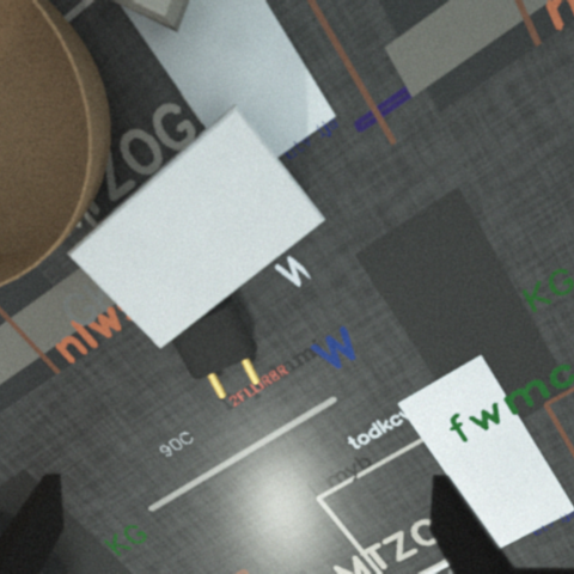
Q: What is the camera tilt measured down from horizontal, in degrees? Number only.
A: 69
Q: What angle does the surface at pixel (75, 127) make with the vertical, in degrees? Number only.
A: 90
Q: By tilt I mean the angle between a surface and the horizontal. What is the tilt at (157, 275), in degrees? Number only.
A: 0
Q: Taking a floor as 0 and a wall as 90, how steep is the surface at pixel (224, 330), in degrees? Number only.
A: 1
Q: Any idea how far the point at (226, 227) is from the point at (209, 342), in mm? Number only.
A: 69
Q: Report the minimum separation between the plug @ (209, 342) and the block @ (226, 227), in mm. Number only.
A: 5
